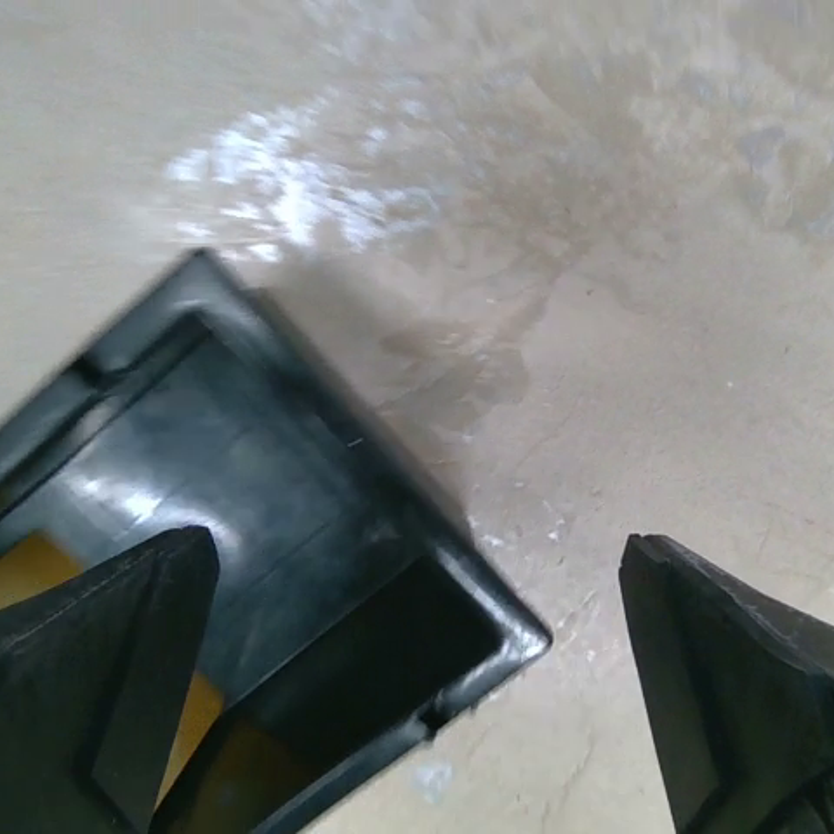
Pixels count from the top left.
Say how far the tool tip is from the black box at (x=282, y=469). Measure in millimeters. 100 millimeters
